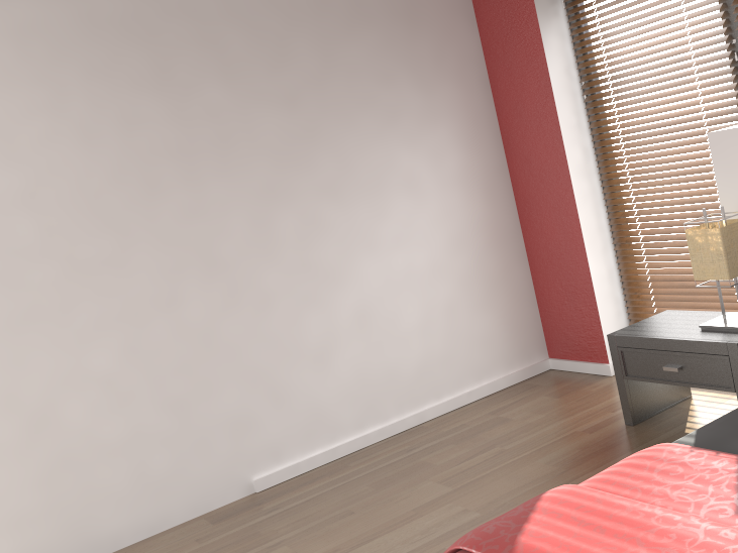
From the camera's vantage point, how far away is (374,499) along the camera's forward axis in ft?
12.6

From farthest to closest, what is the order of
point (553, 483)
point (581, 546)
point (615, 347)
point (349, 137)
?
point (349, 137) > point (615, 347) > point (553, 483) > point (581, 546)

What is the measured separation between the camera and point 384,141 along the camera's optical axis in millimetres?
4674

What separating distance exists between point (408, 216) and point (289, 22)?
115cm

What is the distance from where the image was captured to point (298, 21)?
14.6 ft

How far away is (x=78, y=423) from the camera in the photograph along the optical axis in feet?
12.9

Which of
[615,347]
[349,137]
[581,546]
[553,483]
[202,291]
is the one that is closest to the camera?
[581,546]

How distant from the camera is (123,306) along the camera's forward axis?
4032mm

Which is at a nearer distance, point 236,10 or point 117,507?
point 117,507

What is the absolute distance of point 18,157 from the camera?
383cm

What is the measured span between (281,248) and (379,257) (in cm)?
55

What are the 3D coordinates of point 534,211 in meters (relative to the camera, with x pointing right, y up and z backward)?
(0.93, 0.36, -4.96)

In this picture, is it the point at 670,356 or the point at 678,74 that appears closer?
the point at 670,356

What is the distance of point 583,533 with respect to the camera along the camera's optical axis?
7.35ft

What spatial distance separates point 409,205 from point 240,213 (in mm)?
940

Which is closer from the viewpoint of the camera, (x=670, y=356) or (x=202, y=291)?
(x=670, y=356)

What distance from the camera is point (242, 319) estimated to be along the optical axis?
4.29 metres

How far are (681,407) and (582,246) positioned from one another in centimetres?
107

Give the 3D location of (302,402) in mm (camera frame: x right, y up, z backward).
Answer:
(-325, -617, -4437)

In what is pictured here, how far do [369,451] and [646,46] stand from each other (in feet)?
7.88

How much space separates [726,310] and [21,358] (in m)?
3.19

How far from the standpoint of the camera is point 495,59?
16.1 feet

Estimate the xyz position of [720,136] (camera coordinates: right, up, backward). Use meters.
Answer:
(1.47, 0.58, -3.65)
